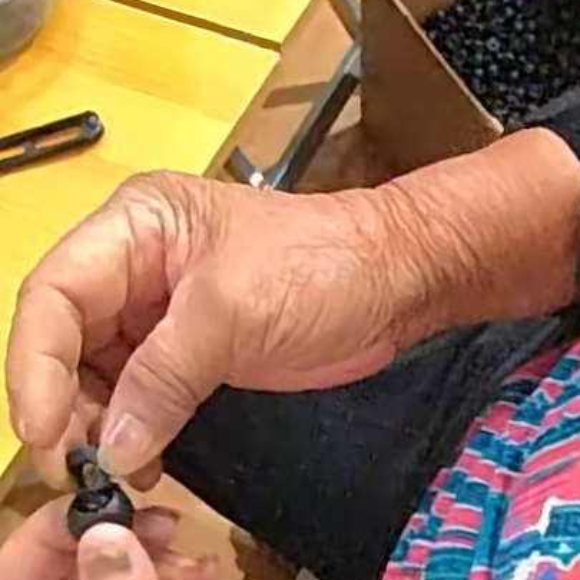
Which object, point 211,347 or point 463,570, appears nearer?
point 211,347

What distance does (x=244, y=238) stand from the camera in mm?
255

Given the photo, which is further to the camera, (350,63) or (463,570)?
(350,63)

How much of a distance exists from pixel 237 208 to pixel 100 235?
39 mm

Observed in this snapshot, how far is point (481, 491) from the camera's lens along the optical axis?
0.28m

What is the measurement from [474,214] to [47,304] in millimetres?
124

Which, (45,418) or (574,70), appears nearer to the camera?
(45,418)

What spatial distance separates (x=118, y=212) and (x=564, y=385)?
0.14m

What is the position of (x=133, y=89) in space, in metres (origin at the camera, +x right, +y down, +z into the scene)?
(-0.086, -0.110, 0.507)

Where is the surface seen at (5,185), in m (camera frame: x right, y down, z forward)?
(-0.149, -0.055, 0.478)

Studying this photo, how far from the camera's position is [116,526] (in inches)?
9.55

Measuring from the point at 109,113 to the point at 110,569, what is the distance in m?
0.31

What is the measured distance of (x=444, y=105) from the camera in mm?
935

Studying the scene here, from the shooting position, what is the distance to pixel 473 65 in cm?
98.8

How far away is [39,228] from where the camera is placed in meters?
0.46

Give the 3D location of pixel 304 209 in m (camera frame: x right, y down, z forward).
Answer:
(0.004, -0.023, 0.265)

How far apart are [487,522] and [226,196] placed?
0.12m

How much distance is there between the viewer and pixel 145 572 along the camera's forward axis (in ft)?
0.79

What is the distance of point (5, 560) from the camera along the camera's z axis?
25.4 cm

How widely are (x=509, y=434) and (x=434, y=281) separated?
60 mm

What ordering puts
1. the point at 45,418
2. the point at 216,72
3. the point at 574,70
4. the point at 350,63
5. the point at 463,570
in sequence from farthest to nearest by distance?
the point at 350,63 > the point at 574,70 > the point at 216,72 > the point at 463,570 > the point at 45,418

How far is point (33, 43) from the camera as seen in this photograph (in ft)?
1.72

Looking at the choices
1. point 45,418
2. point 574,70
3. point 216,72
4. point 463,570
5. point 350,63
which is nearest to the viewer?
point 45,418
